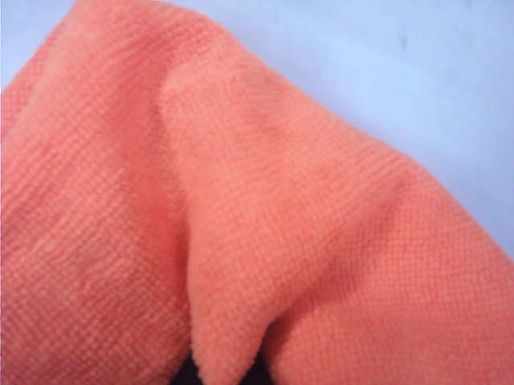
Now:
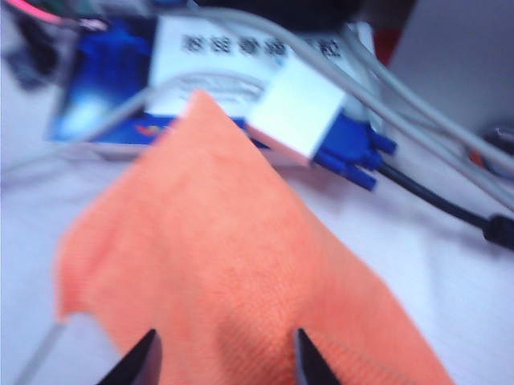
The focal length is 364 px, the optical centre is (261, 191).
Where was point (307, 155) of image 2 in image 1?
out of view
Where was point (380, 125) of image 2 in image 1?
out of view
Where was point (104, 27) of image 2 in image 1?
out of view
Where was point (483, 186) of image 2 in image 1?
out of view
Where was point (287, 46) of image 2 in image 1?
out of view
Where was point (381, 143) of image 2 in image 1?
out of view
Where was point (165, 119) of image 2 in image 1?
out of view
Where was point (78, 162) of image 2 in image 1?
out of view
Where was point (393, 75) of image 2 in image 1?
out of view
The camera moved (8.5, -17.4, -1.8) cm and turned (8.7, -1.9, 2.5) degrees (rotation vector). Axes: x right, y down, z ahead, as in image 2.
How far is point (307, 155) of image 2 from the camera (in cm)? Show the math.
Match in image 1: out of view, so can't triangulate
Depth by eye ≈ 19.2 cm
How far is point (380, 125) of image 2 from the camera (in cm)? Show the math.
Match in image 1: out of view, so can't triangulate
Depth by eye ≈ 20.4 cm
